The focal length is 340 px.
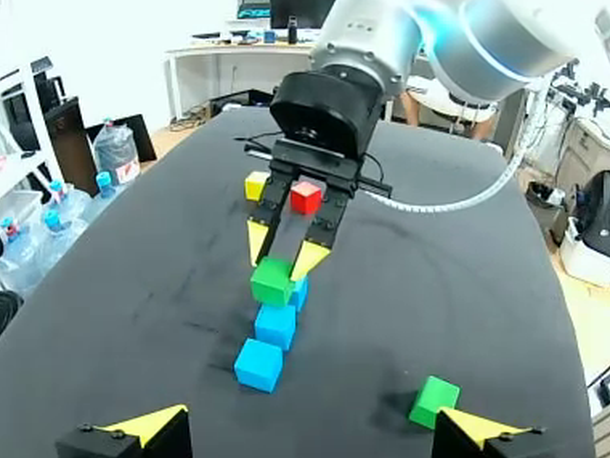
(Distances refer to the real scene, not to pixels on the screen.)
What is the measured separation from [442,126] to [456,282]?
8.471 ft

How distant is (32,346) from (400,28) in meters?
0.500

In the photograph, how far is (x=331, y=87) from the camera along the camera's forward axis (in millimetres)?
223

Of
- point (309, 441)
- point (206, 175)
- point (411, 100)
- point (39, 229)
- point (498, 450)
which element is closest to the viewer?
point (498, 450)

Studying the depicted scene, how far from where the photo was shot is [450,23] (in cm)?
24.3

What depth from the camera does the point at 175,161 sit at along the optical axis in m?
0.594

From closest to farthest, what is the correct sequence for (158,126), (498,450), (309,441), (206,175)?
(498,450), (309,441), (206,175), (158,126)

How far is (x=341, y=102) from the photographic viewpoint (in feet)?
0.727

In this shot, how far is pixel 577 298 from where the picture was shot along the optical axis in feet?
4.406

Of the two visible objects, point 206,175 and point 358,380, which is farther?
point 206,175

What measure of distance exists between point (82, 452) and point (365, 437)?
23.0cm

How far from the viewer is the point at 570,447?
0.193 m

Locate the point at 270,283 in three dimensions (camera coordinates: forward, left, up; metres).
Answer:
(0.278, 0.029, -0.045)

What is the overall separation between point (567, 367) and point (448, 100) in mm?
2011

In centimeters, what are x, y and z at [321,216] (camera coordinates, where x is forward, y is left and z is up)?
(28.2, -1.4, 1.1)

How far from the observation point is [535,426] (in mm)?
217

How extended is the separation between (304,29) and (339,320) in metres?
2.942

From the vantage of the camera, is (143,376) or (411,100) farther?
(411,100)

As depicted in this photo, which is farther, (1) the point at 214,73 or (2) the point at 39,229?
(1) the point at 214,73

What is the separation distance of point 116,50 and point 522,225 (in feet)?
8.888

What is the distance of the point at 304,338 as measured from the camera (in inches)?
11.87

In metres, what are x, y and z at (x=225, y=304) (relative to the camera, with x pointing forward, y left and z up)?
(0.333, 0.082, -0.076)

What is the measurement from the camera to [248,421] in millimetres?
235
